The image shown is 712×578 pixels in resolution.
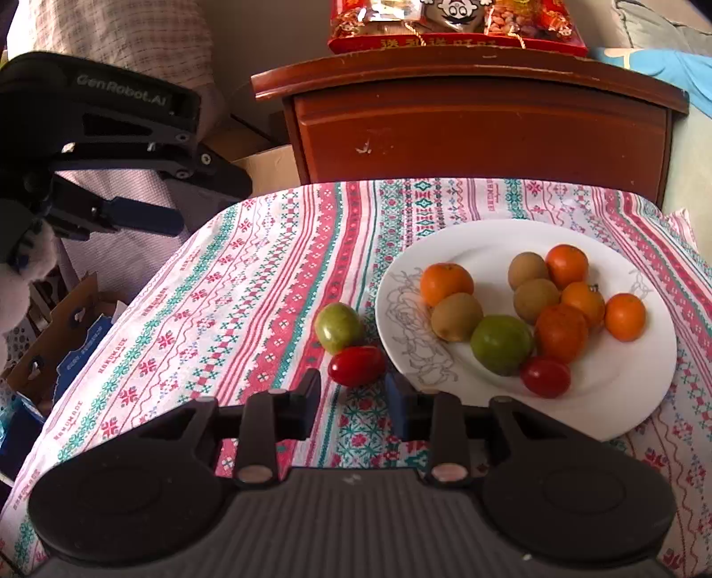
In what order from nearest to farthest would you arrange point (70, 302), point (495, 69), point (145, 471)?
point (145, 471) < point (495, 69) < point (70, 302)

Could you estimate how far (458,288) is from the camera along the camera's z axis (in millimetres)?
186

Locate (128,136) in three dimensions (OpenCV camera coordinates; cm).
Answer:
(-7.6, -5.6, 8.4)

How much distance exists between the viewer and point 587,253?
0.707ft

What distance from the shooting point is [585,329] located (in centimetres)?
14.3

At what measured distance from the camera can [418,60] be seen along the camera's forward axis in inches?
9.02

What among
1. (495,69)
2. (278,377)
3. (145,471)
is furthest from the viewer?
(495,69)

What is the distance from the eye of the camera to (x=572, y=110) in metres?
0.24

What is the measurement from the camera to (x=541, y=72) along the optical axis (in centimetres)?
21.2

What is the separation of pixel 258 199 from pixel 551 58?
1.139 ft

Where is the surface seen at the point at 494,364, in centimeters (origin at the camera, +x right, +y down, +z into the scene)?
(6.9, 3.2, 14.9)

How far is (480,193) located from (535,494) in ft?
1.01

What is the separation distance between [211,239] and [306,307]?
0.611ft

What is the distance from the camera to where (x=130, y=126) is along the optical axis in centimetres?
8.2

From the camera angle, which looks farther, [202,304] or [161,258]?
[161,258]

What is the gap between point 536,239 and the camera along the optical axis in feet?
0.79

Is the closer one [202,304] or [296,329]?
[296,329]

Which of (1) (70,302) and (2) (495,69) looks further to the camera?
(1) (70,302)

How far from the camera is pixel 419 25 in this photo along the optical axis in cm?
35.3

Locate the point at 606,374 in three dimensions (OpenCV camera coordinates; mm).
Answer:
(140, 41, 140)

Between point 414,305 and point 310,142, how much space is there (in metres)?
0.21

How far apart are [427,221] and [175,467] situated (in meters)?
0.29

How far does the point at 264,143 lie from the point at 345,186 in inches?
16.81
